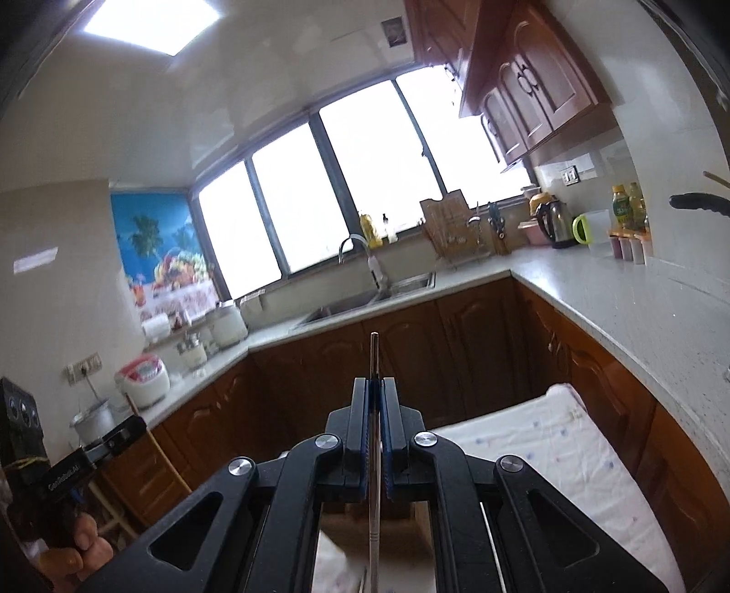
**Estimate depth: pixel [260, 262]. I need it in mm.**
around 2150 mm

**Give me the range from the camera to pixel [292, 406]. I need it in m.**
around 1.56 m

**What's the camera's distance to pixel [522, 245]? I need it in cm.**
around 145 cm

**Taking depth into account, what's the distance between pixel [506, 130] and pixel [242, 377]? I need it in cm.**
around 188 cm

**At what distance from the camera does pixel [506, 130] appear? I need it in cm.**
around 104 cm

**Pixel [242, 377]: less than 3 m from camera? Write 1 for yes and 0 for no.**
1

